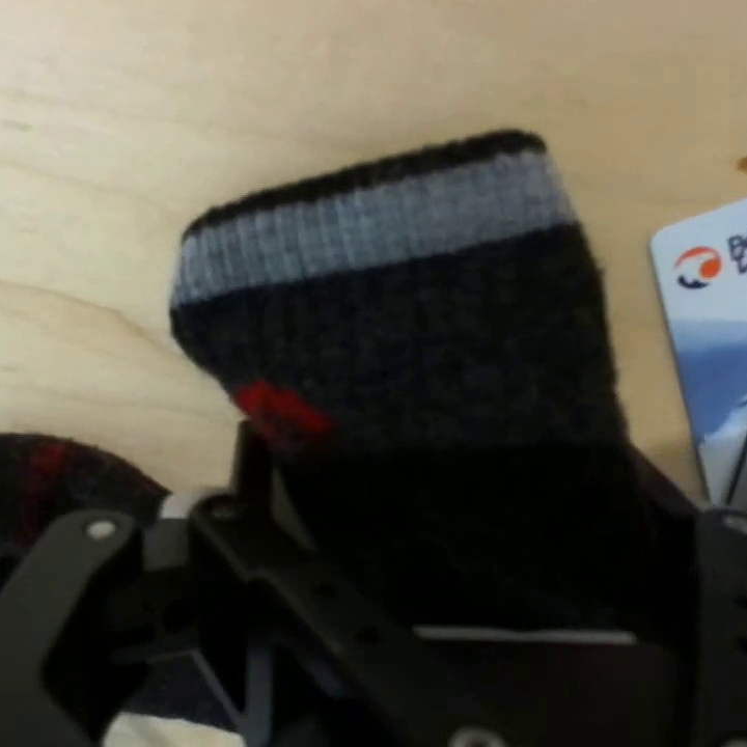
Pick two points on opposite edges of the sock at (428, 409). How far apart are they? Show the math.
Real span ≈ 5.7 cm
Edge pixels: (269, 442), (613, 372)
Apparent span = sqrt((613 - 269)^2 + (442 - 372)^2) = 351 px
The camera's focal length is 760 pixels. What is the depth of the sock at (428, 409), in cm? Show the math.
Distance from the camera = focal length * real span / apparent span = 760 * 5.7 / 351 = 12.3 cm
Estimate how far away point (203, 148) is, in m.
0.148
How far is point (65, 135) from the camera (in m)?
0.147
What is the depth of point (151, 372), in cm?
17.1
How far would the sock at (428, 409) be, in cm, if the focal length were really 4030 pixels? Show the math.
Distance from the camera = focal length * real span / apparent span = 4030 * 5.7 / 351 = 65.4 cm
